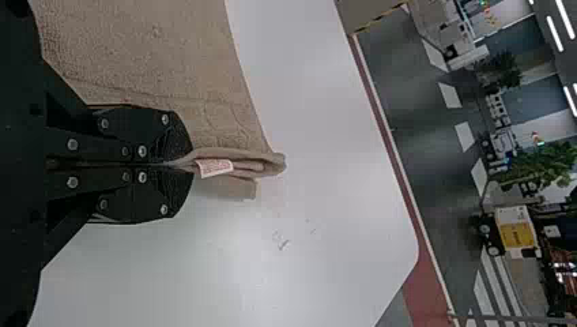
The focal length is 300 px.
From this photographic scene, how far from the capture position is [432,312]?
267.1cm

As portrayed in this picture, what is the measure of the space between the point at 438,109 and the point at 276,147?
18.757 ft

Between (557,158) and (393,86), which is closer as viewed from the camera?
(393,86)

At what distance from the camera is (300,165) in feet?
1.106

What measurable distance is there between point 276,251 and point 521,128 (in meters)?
14.321

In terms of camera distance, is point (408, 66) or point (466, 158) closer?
point (408, 66)

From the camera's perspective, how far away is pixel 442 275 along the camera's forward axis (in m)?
3.110

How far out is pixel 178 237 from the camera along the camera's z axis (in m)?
0.210

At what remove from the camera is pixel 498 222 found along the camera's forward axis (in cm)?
449.6

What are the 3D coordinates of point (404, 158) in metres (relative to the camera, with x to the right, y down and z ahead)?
(1.253, -0.039, 3.302)

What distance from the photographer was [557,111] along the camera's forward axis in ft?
35.480

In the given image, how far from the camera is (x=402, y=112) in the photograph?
3.698 m

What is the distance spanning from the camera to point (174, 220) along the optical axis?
21.1 cm

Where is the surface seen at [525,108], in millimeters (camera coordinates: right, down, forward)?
(9010, -2085, 11314)

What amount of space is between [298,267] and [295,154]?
4.81 inches

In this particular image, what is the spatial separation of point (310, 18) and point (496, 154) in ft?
30.331

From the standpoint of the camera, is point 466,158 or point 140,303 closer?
point 140,303
